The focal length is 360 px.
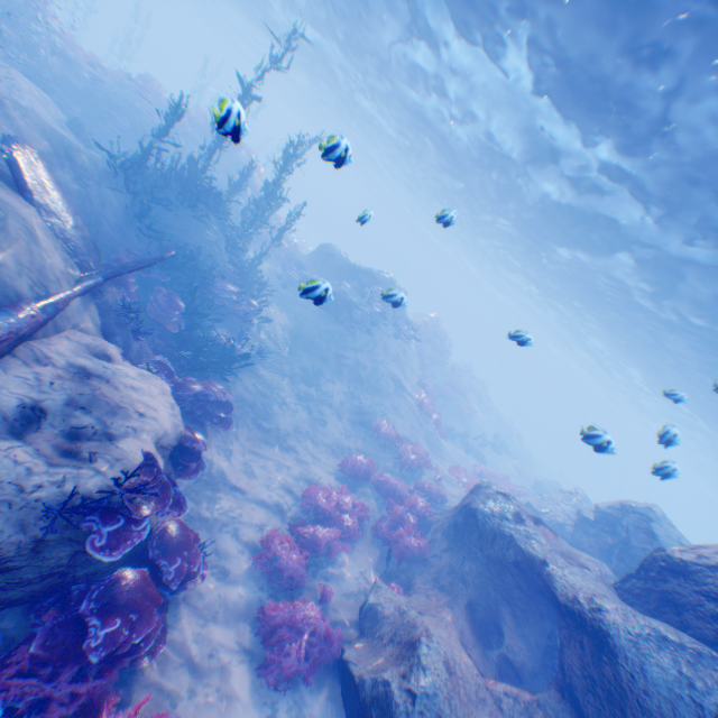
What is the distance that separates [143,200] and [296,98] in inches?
1861

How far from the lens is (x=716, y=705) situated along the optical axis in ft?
15.8

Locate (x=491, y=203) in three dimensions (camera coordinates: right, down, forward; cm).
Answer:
(901, -1053, 2433)

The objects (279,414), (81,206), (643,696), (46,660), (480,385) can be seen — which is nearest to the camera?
(46,660)

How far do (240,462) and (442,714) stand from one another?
7.45 m

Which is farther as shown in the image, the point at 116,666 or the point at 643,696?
the point at 643,696

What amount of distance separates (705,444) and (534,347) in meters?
42.1

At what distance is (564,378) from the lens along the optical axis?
262ft

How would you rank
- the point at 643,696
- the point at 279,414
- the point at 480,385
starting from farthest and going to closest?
the point at 480,385
the point at 279,414
the point at 643,696

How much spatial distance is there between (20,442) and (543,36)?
1509 cm

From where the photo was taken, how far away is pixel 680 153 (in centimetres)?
991

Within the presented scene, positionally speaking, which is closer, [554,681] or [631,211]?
[554,681]

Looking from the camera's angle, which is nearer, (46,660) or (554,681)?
(46,660)

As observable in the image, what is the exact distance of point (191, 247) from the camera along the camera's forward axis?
12.6m

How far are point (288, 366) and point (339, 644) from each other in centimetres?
1017

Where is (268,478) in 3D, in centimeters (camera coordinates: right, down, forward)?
(-272, 360, 1082)

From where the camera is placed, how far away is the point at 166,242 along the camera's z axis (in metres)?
11.3

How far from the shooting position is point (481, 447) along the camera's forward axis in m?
29.3

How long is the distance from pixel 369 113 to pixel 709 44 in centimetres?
2590

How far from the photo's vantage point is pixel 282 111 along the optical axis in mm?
71938

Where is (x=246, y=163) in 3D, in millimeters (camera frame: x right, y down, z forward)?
(-7582, -13164, 24141)

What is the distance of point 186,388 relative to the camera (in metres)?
8.90

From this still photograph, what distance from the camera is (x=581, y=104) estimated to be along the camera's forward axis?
1118 cm
